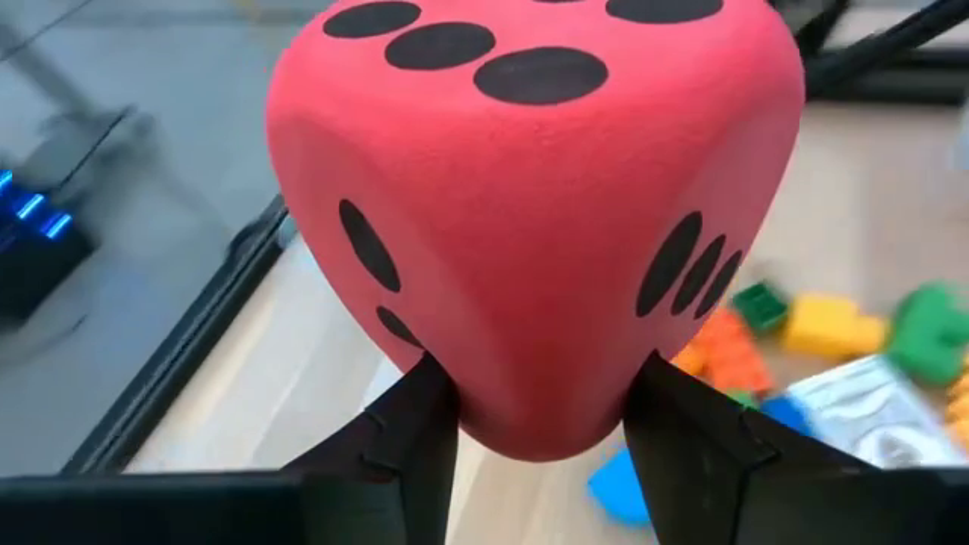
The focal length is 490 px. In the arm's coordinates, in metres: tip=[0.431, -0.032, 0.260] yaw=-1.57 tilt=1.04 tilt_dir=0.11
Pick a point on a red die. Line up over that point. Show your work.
Red die: pixel (530, 146)
Where the gripper would land: (533, 364)
Error right in the image ≈ 0.006 m
Error up in the image ≈ -0.008 m (measured parallel to the ground, though from here the point appears above the landing spot)
Image right, in the arm's axes = (cos(yaw), sin(yaw)) = (cos(-1.57), sin(-1.57)) = (0.001, -1.000)
Image up, in the arm's axes = (-sin(yaw), cos(yaw)) = (1.000, 0.001)
Move = error right · image right + error up · image up = 0.006 · (0.001, -1.000) + (-0.008) · (1.000, 0.001) = (-0.008, -0.006) m
Target = tip + move = (0.431, -0.032) + (-0.008, -0.006) = (0.423, -0.038) m
Distance to move = √((-0.008)² + (-0.006)²) = 0.010 m
Lined up to begin with (within 0.02 m)? 0.010 < 0.02, so yes
